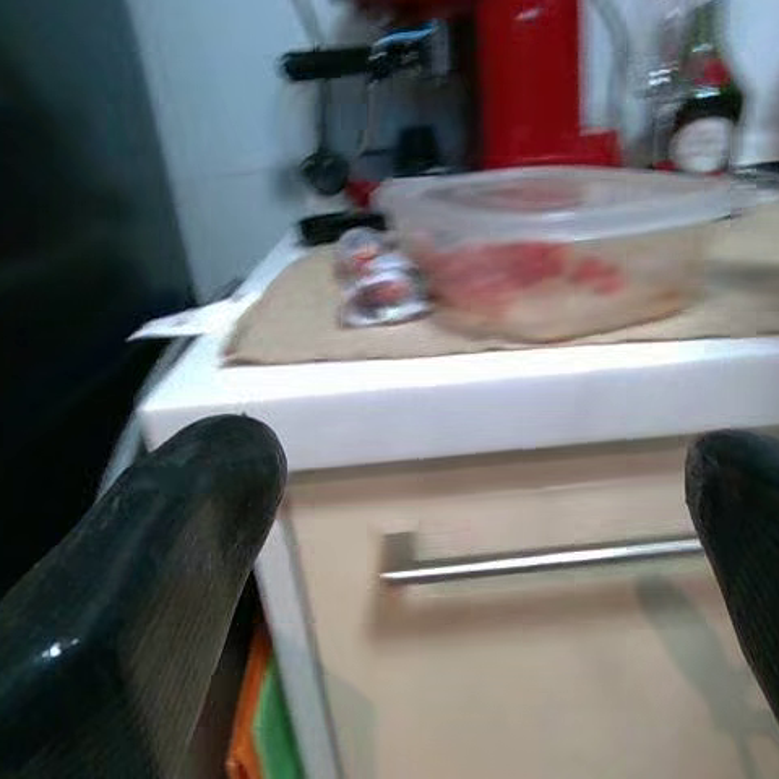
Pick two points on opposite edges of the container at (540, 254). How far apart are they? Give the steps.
True size ≈ 14.5 cm
Edge pixels: (408, 254), (703, 254)
Size in the image = 703 − 408 = 295 px
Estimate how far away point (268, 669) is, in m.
0.36
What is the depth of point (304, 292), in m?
0.39
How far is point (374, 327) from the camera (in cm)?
32.7
